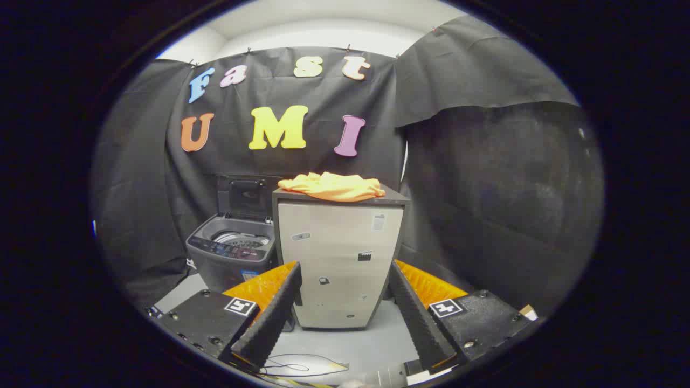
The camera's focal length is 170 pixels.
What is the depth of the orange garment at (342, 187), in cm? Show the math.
Real size ≈ 30.1 cm
Opposite edges: (278, 182), (385, 191)
Apparent size = √((385 − 278)² + (191 − 182)²) = 107 px
Depth = focal length × real size / apparent size = 170 × 30.1 / 107 = 47.8 cm
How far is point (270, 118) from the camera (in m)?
0.88
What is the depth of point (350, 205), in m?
0.45
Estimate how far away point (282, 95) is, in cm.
85.1
